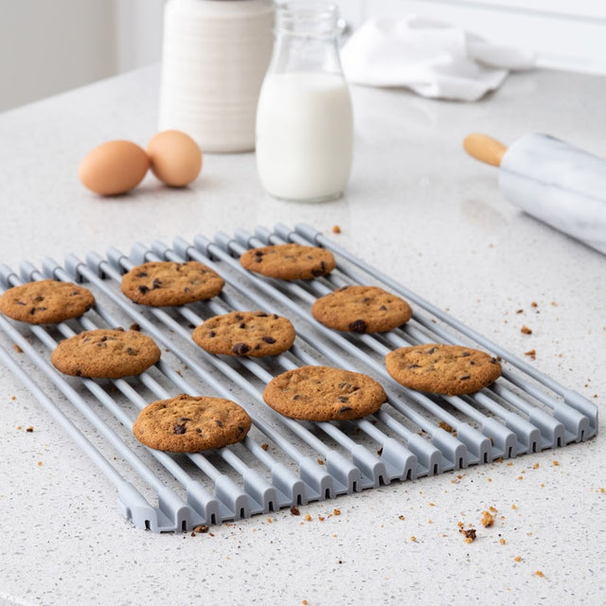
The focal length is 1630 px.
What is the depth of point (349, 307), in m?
1.091
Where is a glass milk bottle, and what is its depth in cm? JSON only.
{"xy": [305, 108], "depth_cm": 128.4}
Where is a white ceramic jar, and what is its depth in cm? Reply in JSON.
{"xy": [215, 55], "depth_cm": 138.3}
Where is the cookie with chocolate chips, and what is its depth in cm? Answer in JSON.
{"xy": [324, 394], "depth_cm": 99.4}
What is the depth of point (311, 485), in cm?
94.1
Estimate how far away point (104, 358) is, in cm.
102.5
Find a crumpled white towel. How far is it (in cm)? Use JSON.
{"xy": [428, 59], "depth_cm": 157.7}
